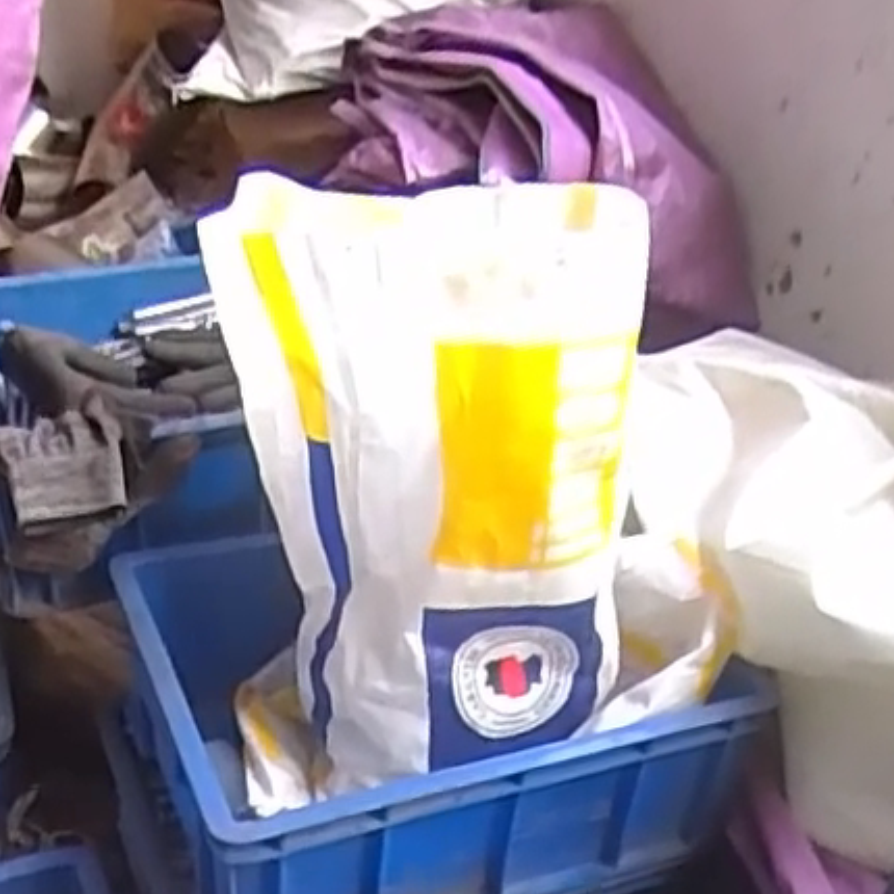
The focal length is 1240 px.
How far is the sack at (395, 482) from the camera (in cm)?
79.6
